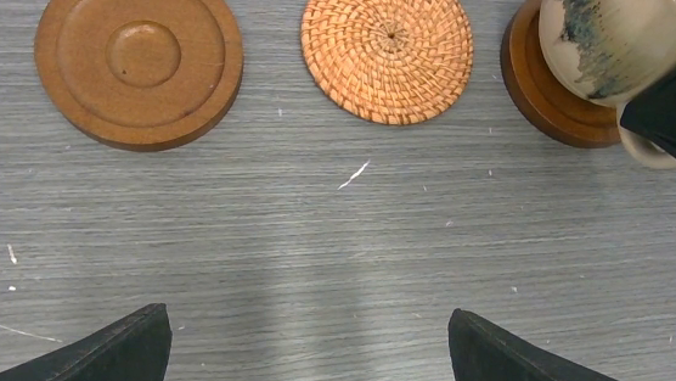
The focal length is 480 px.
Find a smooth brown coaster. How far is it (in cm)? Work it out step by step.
Pixel: (570, 119)
Edge pixels: (513, 19), (589, 148)
Apparent size = sqrt((589 - 513)^2 + (148 - 19)^2) = 150 px
Physical size: about 9.2 cm
Depth = focal length * physical size / apparent size = 480 * 9.2 / 150 = 29.4 cm
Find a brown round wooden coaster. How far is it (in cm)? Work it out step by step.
Pixel: (137, 46)
Edge pixels: (35, 59), (242, 59)
Apparent size = 242 - 35 = 207 px
Physical size: about 10.9 cm
Depth = focal length * physical size / apparent size = 480 * 10.9 / 207 = 25.3 cm
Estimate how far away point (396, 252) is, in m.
0.269
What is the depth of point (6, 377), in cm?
8.8
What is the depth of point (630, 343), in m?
0.280
